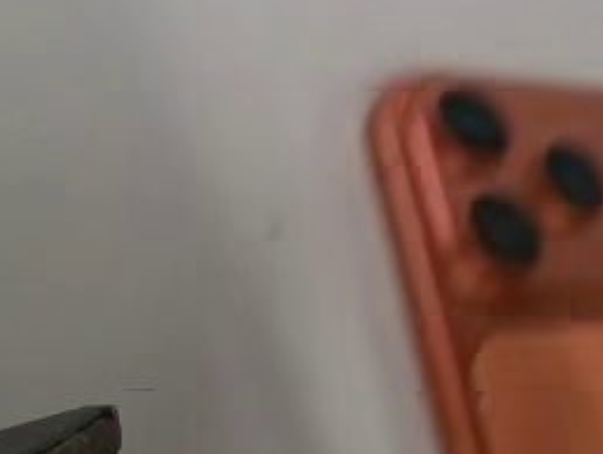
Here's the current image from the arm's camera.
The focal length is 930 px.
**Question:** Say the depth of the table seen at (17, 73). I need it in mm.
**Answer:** about 138 millimeters

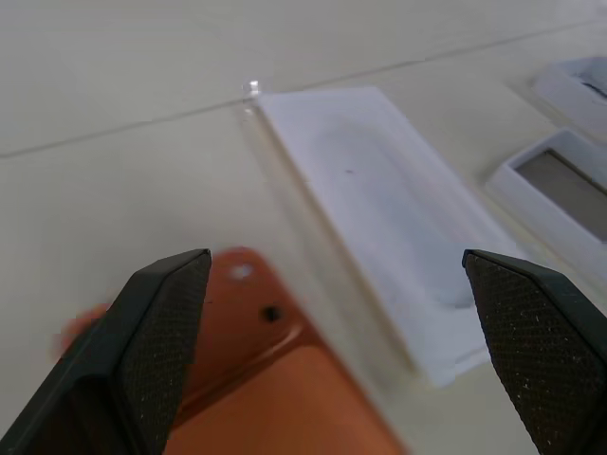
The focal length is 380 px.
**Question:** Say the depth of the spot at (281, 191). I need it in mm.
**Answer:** about 194 millimeters

